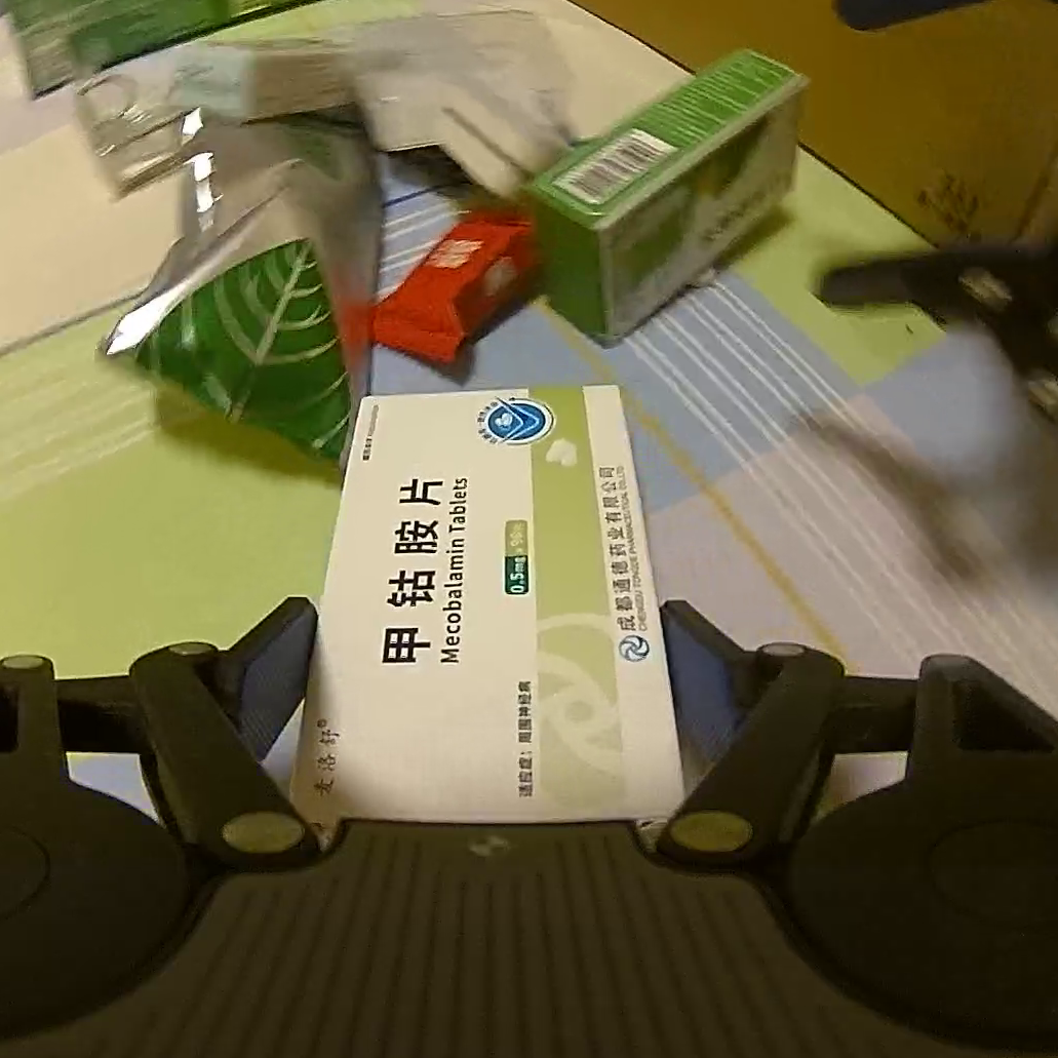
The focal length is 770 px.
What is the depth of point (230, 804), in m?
0.064
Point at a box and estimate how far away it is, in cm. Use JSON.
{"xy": [642, 207], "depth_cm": 21.4}
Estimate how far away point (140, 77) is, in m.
0.384
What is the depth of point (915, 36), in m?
0.244
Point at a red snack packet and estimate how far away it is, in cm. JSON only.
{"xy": [477, 272], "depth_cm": 23.8}
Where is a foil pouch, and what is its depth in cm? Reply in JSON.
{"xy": [255, 313], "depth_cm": 21.0}
